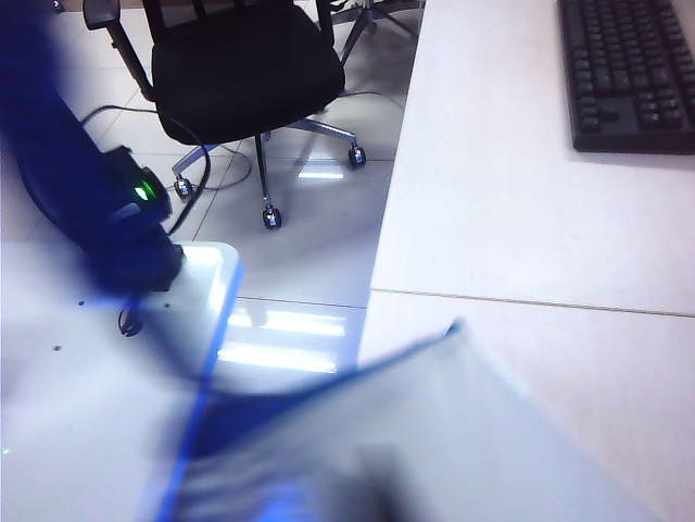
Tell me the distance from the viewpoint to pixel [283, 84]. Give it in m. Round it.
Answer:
about 1.30 m
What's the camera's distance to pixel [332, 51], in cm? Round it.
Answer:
about 140 cm
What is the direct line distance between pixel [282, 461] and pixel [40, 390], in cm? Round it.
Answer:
about 23 cm
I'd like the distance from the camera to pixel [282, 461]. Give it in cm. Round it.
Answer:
about 38 cm
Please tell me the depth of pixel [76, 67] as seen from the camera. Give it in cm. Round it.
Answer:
about 235 cm
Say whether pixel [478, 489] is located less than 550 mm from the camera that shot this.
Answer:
yes
